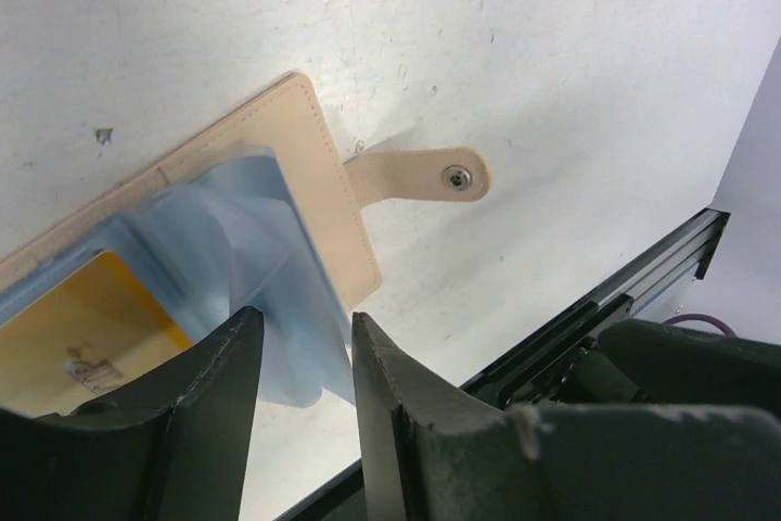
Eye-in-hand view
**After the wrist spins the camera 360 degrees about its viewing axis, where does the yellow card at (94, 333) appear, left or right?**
Left.

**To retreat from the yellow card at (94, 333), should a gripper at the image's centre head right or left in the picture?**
Right.

